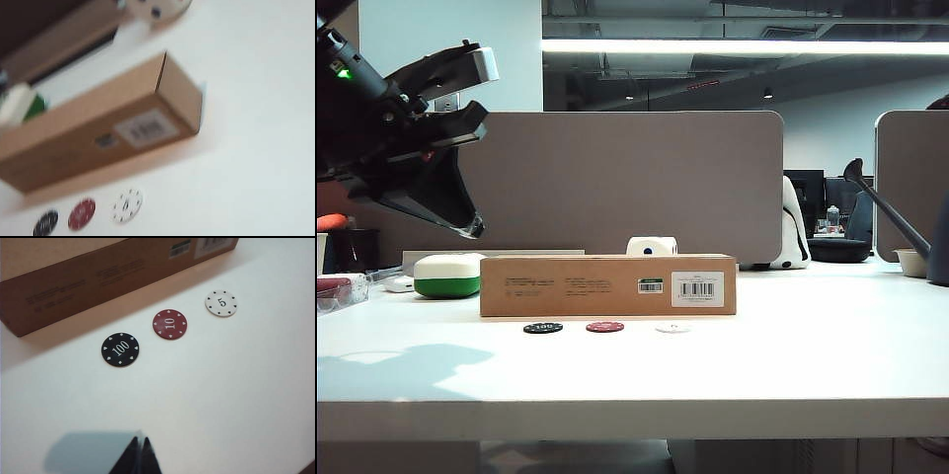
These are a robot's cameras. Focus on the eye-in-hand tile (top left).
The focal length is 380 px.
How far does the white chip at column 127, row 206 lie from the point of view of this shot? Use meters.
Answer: Somewhere near 0.372 m.
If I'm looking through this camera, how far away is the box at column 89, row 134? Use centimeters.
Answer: The box at column 89, row 134 sits about 40.1 cm away.
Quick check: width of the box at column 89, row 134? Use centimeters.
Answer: Looks like 8.8 cm.
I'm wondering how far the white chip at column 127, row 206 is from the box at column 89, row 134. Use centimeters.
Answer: It comes to 9.1 cm.
